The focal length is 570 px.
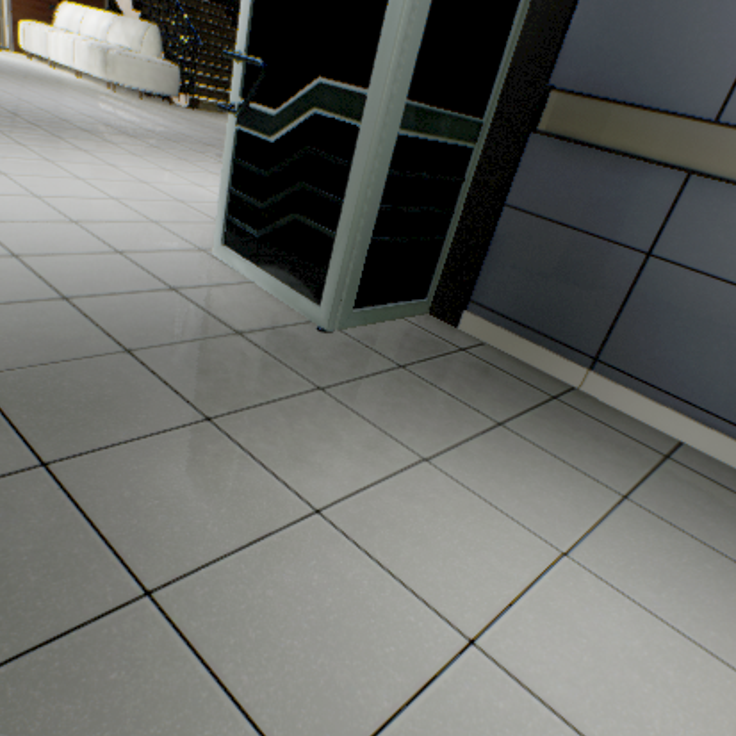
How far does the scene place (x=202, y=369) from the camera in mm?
2022

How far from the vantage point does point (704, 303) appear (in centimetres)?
243

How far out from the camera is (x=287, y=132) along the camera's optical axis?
105 inches

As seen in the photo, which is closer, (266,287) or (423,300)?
(266,287)

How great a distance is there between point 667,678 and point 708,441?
1442 millimetres

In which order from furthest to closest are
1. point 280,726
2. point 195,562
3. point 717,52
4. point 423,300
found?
point 423,300
point 717,52
point 195,562
point 280,726

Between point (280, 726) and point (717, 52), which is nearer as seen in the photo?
point (280, 726)

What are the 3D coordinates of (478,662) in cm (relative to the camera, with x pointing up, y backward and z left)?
(-63, -118, -23)

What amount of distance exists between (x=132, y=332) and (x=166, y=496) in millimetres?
971

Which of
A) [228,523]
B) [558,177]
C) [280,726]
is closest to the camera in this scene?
[280,726]

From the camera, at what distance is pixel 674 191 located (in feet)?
8.04

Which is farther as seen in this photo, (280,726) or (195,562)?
(195,562)

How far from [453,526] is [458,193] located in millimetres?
1920

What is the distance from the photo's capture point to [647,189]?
8.24ft

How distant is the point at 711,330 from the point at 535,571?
1476 millimetres

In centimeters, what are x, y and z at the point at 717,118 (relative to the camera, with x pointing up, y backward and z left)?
(91, -234, -128)

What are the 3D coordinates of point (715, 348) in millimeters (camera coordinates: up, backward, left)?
(60, -2431, -1385)

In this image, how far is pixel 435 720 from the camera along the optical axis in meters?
1.03

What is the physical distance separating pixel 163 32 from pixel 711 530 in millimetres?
11834

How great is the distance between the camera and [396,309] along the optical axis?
9.80 feet

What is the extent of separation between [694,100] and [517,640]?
7.04 ft

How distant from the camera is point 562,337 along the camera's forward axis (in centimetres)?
282

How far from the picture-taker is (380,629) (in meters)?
1.19
